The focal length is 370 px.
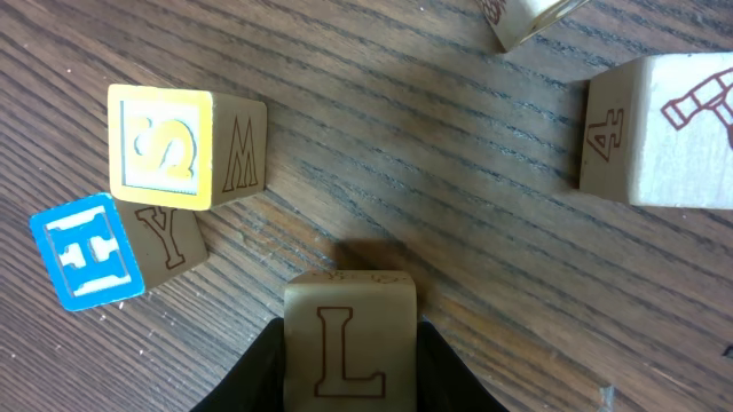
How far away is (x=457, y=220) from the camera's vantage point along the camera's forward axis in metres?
0.114

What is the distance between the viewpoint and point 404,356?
0.084 metres

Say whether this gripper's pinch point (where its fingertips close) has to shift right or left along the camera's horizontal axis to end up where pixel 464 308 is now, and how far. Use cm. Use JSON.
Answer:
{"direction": "right", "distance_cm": 3.2}

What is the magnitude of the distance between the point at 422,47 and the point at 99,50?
0.110 m

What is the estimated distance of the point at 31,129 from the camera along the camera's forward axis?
13.7cm

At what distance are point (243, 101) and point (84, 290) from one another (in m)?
0.072

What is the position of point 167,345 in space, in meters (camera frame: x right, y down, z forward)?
(-0.075, 0.054, 0.141)

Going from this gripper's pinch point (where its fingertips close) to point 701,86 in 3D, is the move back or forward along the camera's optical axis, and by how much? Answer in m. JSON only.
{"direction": "back", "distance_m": 0.023}

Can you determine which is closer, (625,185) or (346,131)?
(625,185)

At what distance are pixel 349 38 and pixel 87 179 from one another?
0.357 ft

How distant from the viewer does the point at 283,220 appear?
124mm

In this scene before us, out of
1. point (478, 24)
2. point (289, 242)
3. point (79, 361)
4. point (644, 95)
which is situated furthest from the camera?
point (79, 361)

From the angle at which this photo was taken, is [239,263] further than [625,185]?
Yes

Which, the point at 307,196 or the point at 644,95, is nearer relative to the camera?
the point at 644,95

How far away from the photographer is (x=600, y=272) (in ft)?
0.356

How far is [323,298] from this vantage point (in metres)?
0.085

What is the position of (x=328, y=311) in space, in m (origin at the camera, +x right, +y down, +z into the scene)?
(-0.008, 0.024, 0.085)

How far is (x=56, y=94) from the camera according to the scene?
0.133m

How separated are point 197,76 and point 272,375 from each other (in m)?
0.097

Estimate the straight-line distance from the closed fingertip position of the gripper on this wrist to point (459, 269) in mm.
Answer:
40

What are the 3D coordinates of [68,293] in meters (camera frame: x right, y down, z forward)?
(-0.086, 0.026, 0.107)

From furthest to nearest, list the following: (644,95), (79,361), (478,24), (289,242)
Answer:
1. (79,361)
2. (289,242)
3. (478,24)
4. (644,95)

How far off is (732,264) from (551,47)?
3.07 inches

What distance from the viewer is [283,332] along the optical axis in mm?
86

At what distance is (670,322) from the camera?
0.107 meters

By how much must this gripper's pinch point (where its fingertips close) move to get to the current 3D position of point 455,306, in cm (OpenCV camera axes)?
(3.0, -0.2, 2.3)

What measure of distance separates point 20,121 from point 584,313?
8.14 inches
